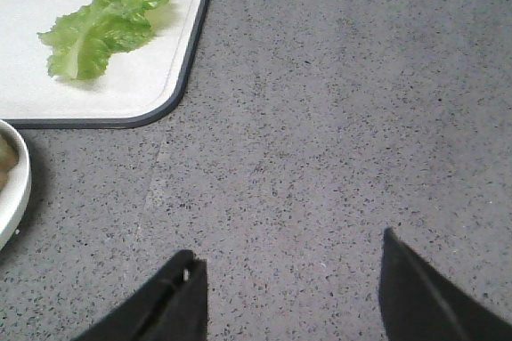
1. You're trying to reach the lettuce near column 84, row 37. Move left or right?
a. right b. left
b
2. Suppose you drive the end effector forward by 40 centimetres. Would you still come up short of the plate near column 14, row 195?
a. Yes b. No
b
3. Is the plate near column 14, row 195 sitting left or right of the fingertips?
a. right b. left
b
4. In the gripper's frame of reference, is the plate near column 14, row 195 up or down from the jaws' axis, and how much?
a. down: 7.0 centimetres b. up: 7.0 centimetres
a
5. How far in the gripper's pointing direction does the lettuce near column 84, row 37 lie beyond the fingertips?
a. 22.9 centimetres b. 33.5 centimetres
b
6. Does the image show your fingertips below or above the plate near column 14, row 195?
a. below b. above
a
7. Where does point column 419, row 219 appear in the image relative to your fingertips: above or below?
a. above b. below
a
